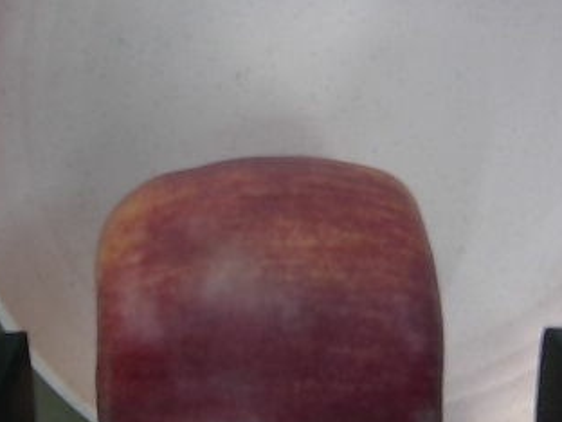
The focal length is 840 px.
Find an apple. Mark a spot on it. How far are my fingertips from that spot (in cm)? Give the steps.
Where the fingertips would meet: pixel (282, 354), depth ≈ 15.9 cm
Apple: pixel (269, 365), depth ≈ 13.8 cm
Forward = object depth - fingertip depth = 13.8 - 15.9 = -2.1 cm
Right of the fingertips ≈ -0.4 cm
Down from the fingertips ≈ -0.3 cm
Total distance = √(forward² + right² + down²) = √((-2.1)² + (-0.4)² + (-0.3)²) = 2.2 cm
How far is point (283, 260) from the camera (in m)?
0.141
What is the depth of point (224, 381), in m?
0.139
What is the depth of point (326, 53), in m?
0.196
